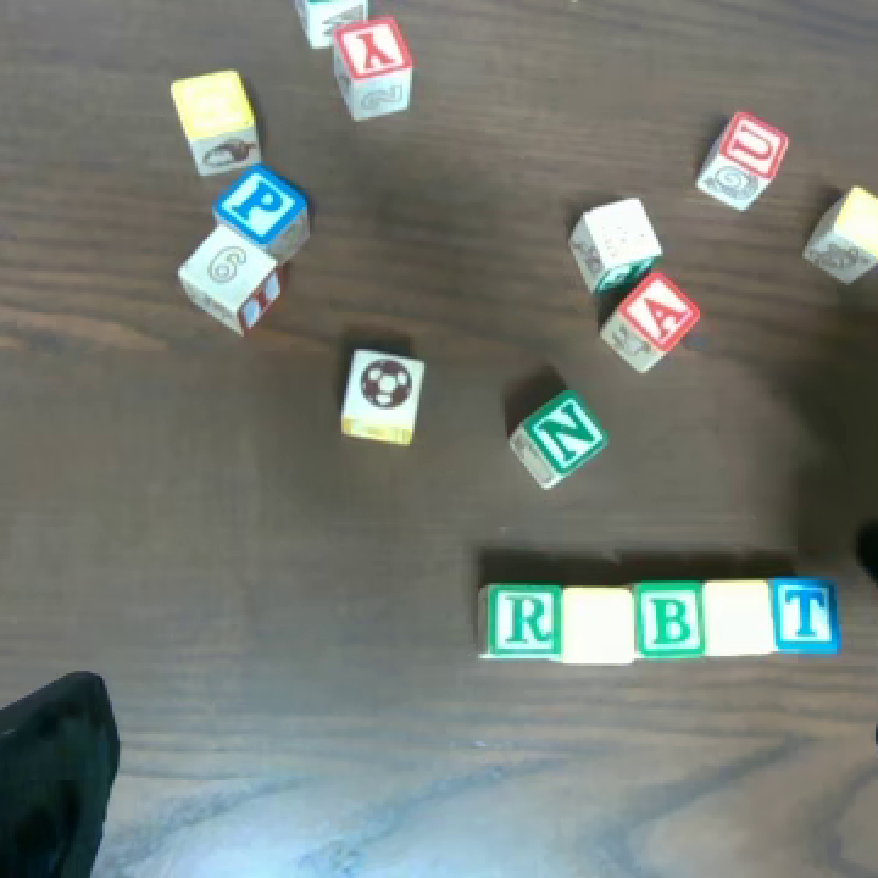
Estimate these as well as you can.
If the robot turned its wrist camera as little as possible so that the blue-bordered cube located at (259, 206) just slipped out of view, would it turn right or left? right
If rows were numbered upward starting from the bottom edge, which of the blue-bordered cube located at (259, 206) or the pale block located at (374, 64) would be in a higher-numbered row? the pale block
